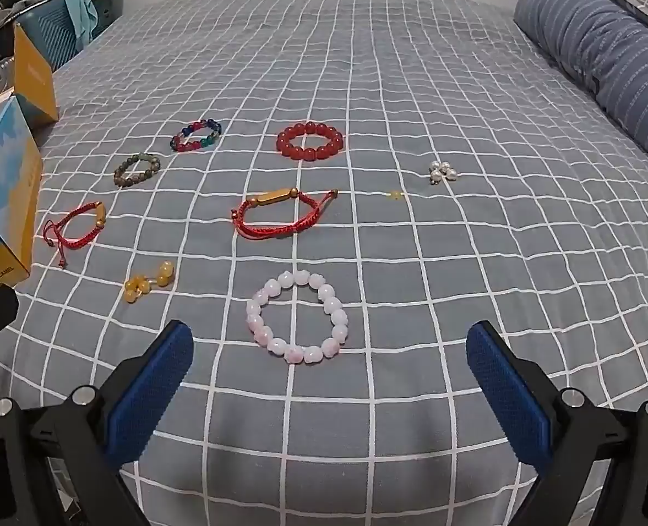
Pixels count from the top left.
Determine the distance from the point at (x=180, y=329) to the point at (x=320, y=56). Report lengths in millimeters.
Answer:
635mm.
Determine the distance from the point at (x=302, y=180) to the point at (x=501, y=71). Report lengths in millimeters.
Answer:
586mm.
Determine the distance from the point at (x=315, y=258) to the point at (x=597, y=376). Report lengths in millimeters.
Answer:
247mm.
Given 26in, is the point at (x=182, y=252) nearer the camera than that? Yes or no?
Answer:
Yes.
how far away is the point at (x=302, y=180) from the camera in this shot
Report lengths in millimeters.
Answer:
312mm.
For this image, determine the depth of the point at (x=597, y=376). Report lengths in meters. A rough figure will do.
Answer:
0.19m.
